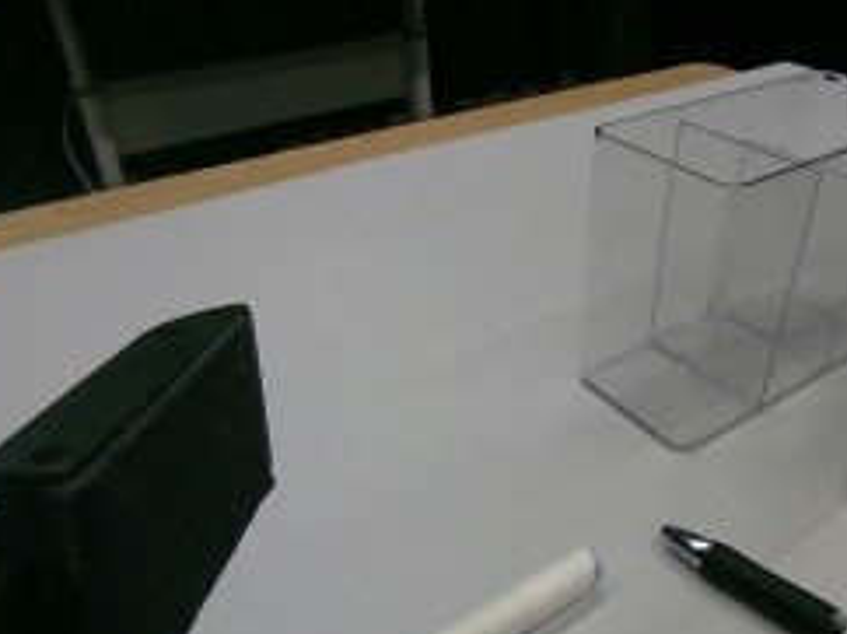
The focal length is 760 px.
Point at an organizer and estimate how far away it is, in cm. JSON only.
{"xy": [757, 194], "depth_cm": 21.6}
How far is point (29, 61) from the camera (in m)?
1.425
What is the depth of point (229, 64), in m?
1.625
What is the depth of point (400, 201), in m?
0.442
